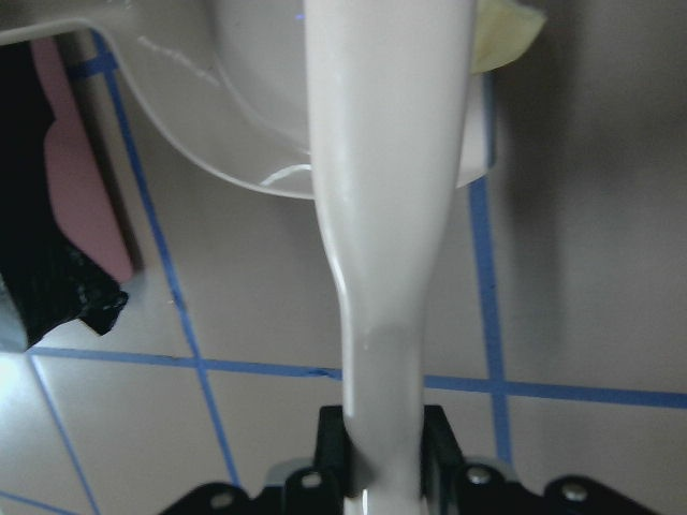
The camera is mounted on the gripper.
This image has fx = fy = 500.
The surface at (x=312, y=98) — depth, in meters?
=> Around 0.128 m.
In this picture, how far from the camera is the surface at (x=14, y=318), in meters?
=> 0.296 m.
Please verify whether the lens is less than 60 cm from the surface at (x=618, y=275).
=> yes
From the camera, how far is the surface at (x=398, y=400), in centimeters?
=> About 13.8 cm.
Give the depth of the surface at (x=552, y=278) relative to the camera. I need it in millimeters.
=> Estimated at 261 mm.
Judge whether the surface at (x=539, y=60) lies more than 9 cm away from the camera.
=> yes
